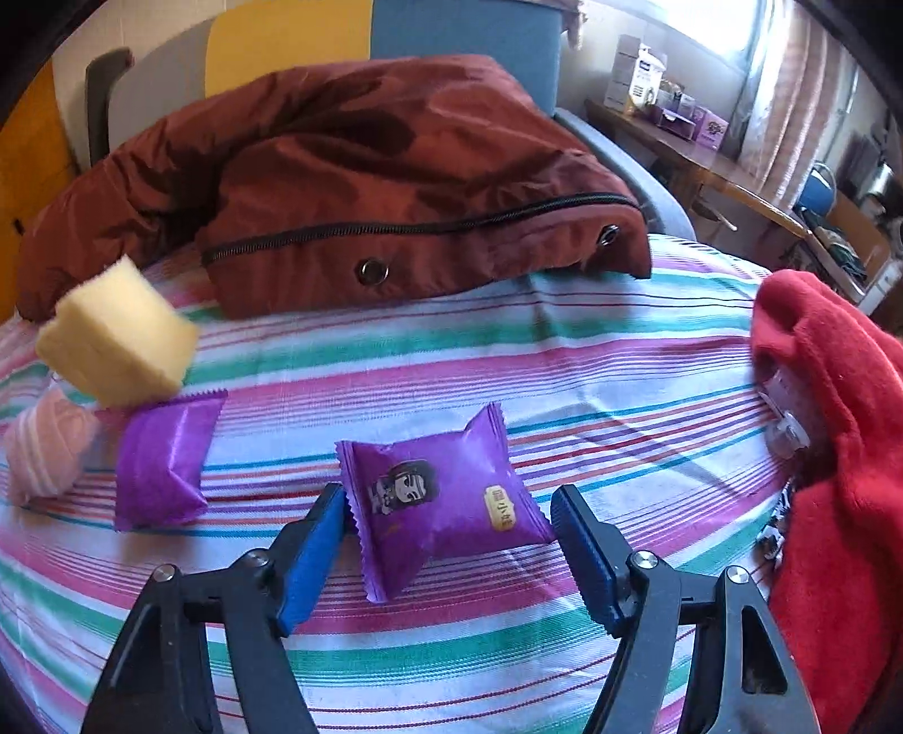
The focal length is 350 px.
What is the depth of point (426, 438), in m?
0.12
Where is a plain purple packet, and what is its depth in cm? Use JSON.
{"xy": [443, 495], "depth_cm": 10.1}
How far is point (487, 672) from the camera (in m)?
0.09
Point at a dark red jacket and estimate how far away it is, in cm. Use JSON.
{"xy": [399, 179], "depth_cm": 16.1}
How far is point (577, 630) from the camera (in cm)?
10.1
